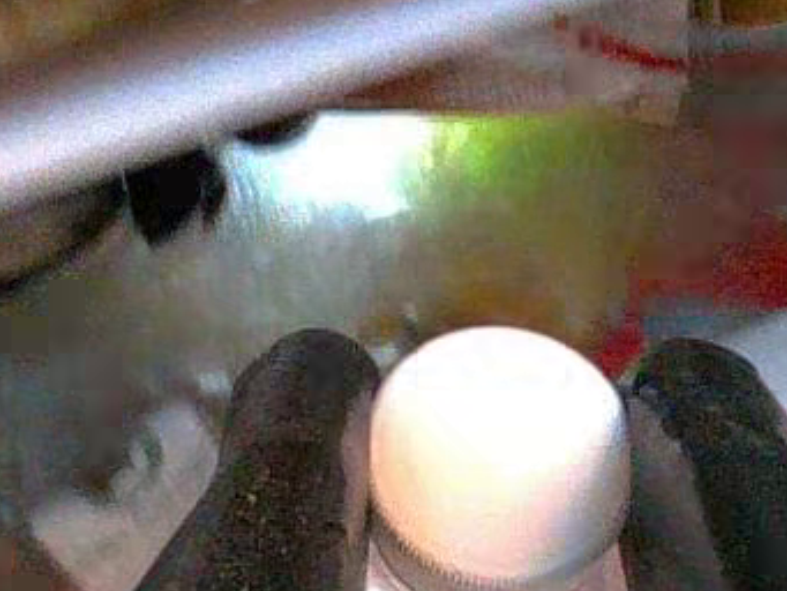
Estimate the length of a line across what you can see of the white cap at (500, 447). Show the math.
True size ≈ 2.7 cm
Endpoints: (500, 328), (500, 587)
Size in the image = 587 - 328 = 259 px
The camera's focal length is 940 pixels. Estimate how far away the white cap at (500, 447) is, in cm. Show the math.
Depth = focal length · true size / size in the image = 940 · 2.7 / 259 = 9.8 cm
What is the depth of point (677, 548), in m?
0.078
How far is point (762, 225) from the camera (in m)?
0.278
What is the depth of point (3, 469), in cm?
22.6
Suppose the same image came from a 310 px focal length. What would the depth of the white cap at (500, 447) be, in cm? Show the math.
Depth = focal length · true size / size in the image = 310 · 2.7 / 259 = 3.2 cm
